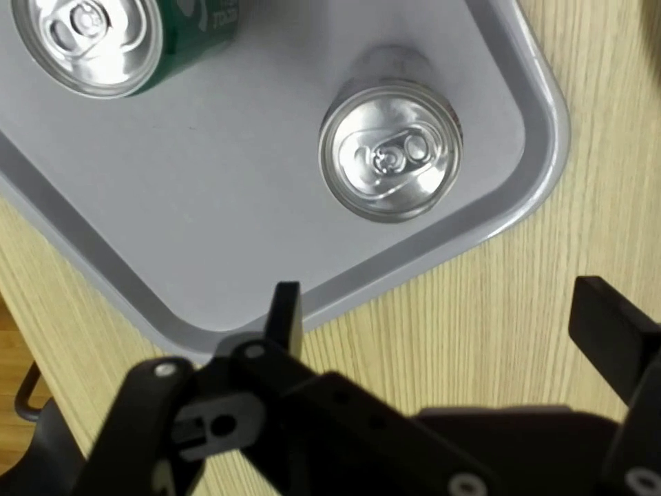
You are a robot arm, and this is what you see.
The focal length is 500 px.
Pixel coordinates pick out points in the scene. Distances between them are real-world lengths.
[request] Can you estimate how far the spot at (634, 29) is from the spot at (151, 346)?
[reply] Roughly 0.370 m.
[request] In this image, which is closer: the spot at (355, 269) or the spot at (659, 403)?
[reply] The spot at (659, 403).
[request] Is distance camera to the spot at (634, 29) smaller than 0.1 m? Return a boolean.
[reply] False
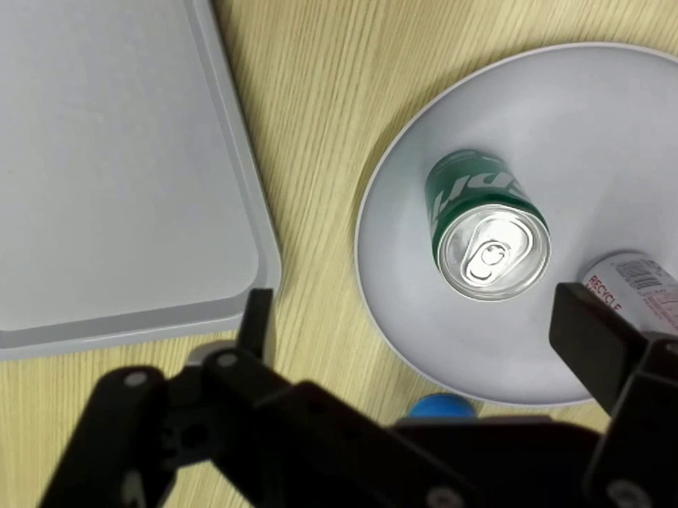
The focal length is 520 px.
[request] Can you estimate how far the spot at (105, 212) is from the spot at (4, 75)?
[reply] Roughly 0.110 m.
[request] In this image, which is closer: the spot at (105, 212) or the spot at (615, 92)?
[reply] The spot at (615, 92).
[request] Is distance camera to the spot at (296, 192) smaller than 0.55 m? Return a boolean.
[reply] True
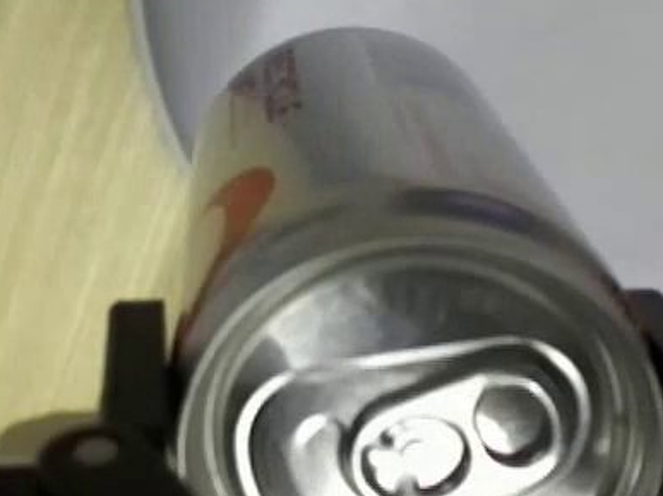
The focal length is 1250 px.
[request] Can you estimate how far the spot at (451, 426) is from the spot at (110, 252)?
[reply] Roughly 0.212 m.
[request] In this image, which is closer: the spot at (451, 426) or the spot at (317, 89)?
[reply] The spot at (451, 426).
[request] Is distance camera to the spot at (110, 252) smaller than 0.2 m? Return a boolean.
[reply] False
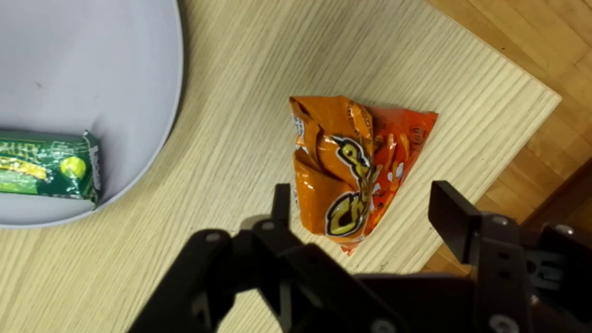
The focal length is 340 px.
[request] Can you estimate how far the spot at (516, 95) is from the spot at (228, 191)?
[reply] Roughly 0.214 m.
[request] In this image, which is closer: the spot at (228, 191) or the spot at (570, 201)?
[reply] The spot at (228, 191).
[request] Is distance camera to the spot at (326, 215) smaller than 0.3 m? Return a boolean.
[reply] True
